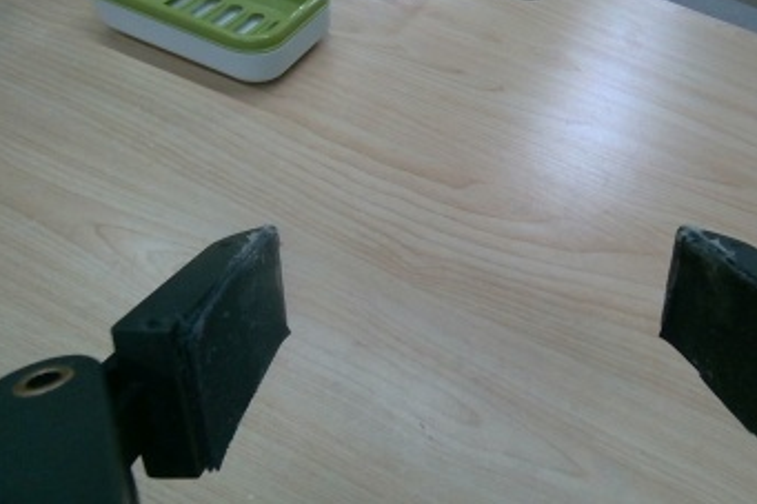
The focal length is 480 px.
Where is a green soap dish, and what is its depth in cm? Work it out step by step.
Location: (218, 34)
Edges: (109, 26), (327, 26)
Span in pixels = 327 - 109 = 218 px
Real span ≈ 13.4 cm
Distance = focal length * real span / span in pixels = 480 * 13.4 / 218 = 29.5 cm
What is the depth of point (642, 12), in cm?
46.1
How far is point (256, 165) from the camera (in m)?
0.271
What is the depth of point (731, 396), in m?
0.083
